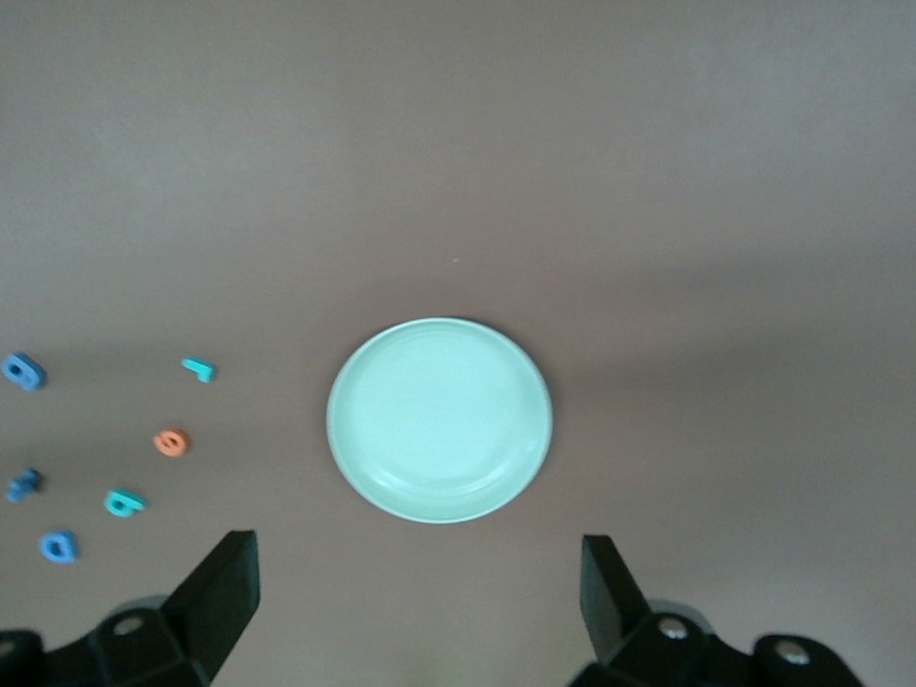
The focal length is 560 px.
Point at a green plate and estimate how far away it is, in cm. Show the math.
Location: (440, 421)
Endpoints: (328, 431), (550, 409)
Size in the image = sqrt((550 - 328)^2 + (431 - 409)^2) = 223 px
Actual size: about 20.0 cm
Distance = focal length * actual size / size in the image = 560 * 20.0 / 223 = 50.2 cm
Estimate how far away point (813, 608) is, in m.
0.57
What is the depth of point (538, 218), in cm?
47.0
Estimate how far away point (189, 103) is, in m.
0.45
